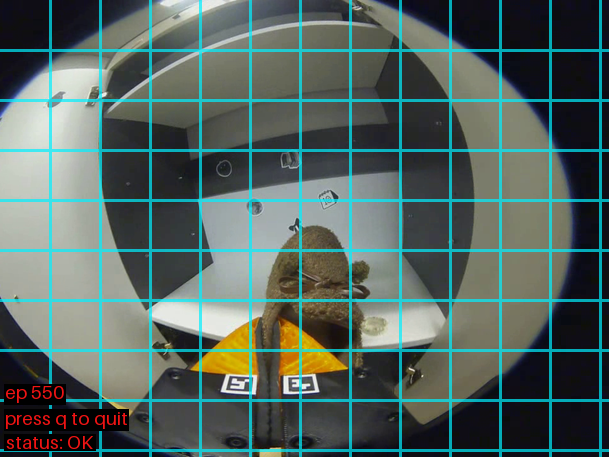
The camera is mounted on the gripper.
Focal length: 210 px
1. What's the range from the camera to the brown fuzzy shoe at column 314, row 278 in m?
0.147 m
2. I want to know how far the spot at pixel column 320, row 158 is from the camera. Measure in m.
0.408 m
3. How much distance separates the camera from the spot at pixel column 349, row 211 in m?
0.435 m
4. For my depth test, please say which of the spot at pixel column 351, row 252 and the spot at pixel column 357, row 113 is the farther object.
the spot at pixel column 351, row 252
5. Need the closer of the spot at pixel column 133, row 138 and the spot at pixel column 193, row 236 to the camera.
the spot at pixel column 133, row 138
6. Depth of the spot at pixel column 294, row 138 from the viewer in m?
0.401 m
